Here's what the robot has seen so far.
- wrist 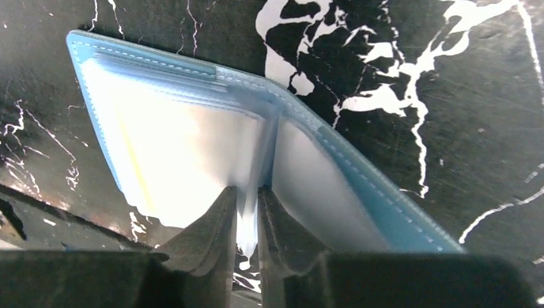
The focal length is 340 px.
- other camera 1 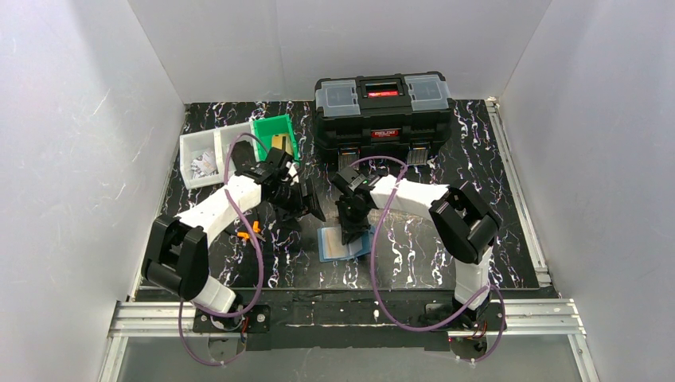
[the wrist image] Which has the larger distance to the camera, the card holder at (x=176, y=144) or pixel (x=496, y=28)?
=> Between the card holder at (x=176, y=144) and pixel (x=496, y=28), the object deeper in the scene is the card holder at (x=176, y=144).
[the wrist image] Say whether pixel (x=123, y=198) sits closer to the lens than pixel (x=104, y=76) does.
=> no
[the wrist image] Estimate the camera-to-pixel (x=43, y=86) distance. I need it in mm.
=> Pixel (x=43, y=86) lies at roughly 150 mm from the camera.
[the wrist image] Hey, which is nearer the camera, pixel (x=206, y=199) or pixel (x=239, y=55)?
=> Comparing how far pixel (x=206, y=199) and pixel (x=239, y=55) are from the camera, the nearer is pixel (x=239, y=55).
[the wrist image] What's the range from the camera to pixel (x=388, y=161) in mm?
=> The camera sees pixel (x=388, y=161) at a depth of 125 mm.
